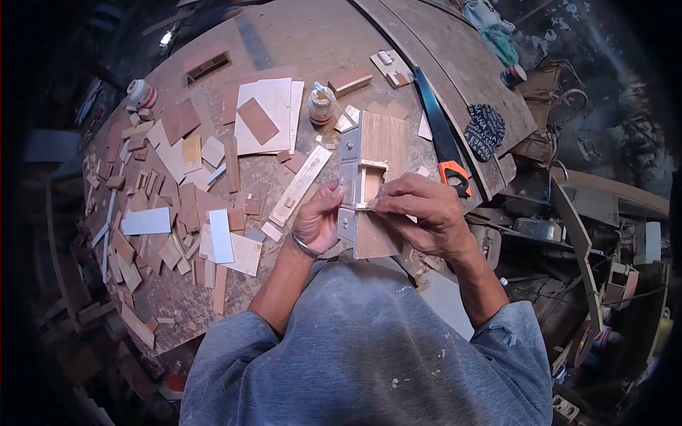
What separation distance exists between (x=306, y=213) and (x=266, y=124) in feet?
1.530

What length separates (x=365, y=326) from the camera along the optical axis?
26.0 centimetres

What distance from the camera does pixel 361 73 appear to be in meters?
0.681

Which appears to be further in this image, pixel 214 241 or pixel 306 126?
pixel 306 126

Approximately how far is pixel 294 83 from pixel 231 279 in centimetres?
68.0

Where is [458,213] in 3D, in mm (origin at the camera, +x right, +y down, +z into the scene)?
(105, -7, 199)

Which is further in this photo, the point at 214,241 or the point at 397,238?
the point at 214,241

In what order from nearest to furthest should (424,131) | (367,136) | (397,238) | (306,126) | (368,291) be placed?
(367,136), (397,238), (368,291), (306,126), (424,131)

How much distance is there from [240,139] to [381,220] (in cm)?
56.9

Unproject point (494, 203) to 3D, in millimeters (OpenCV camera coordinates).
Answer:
(969, -115, 1269)

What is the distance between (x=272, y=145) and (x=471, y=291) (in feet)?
2.077

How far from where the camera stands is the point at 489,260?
1.190m

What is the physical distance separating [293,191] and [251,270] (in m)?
0.279

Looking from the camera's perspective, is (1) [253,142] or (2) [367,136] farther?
(1) [253,142]

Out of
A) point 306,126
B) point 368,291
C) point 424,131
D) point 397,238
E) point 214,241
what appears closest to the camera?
point 397,238

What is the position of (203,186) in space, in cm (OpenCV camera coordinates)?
(-48.8, -11.2, 58.2)

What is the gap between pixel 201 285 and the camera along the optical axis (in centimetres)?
59.1

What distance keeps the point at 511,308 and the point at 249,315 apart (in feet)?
1.433

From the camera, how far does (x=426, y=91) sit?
67.8 centimetres

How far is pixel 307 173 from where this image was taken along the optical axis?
2.112 feet

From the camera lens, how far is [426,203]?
0.203 meters

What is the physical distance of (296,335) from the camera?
22.5cm

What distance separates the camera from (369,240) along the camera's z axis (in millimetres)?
259
